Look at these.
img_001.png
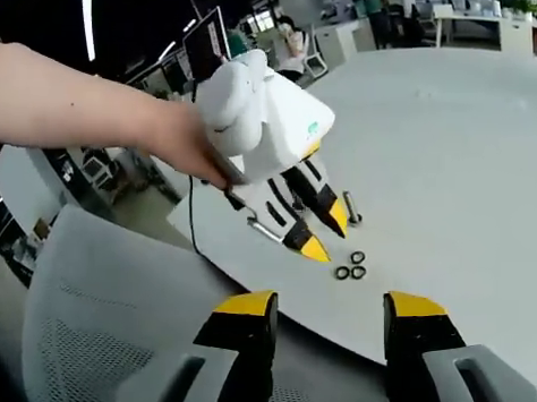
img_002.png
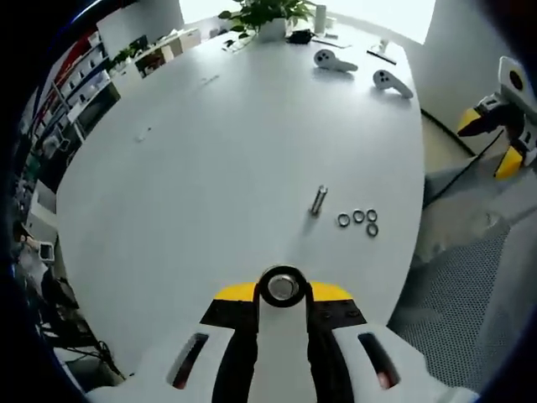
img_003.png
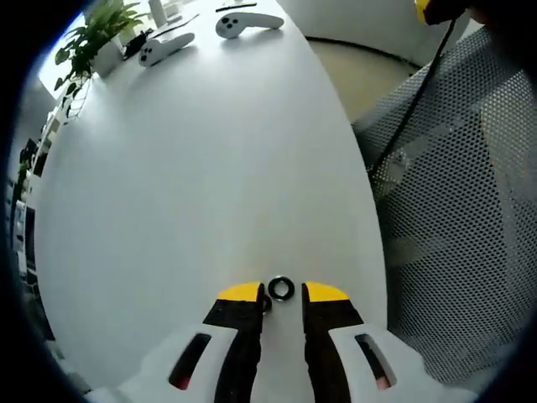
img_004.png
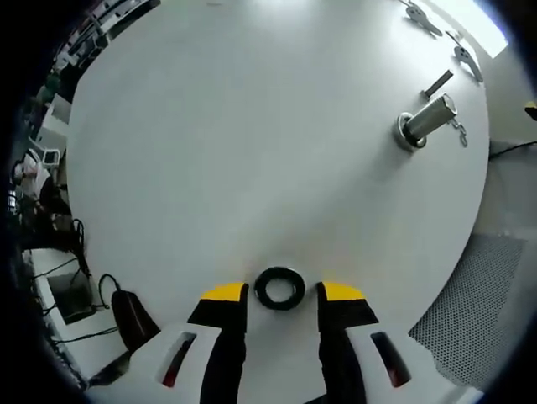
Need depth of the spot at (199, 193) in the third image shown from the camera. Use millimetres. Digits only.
140
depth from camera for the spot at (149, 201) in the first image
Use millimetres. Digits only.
2924
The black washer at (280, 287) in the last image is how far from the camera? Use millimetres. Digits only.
122
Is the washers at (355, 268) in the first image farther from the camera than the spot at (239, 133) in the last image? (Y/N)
Y
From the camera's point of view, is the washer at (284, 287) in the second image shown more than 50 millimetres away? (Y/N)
Y
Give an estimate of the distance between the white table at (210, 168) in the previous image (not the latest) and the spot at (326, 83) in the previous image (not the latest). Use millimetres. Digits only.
165
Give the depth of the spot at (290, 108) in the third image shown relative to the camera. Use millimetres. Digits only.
160
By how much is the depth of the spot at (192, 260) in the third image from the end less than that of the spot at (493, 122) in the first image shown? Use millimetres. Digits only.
88
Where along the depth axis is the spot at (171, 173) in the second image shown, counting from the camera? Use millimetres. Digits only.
257
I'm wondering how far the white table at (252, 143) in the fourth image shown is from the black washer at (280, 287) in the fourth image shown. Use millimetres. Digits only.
111
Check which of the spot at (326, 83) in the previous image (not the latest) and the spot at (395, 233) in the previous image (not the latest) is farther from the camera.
spot at (326, 83) in the previous image (not the latest)
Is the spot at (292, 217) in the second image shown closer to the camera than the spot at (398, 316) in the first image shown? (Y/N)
N
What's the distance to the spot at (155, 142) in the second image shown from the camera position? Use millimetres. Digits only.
293
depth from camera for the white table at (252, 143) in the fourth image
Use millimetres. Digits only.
131
